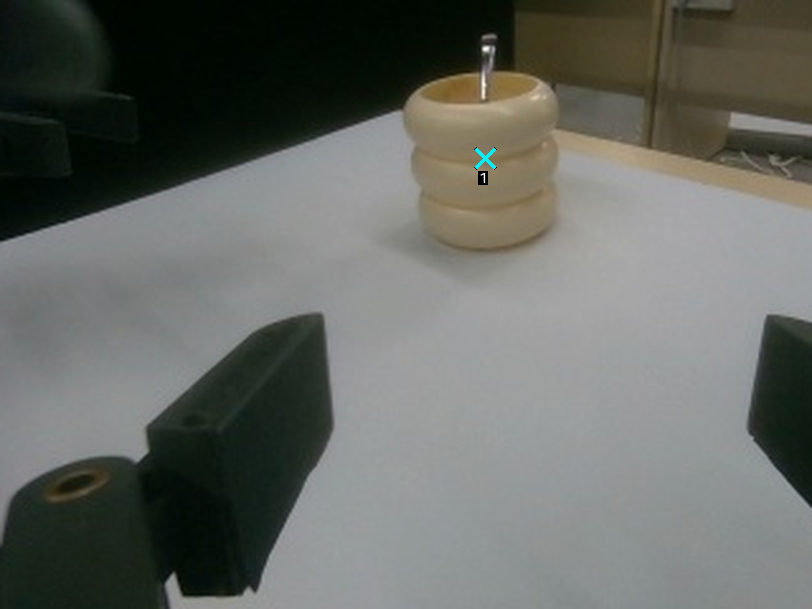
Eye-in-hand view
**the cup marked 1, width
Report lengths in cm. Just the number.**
9.7

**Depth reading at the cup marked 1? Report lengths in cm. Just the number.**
34.6

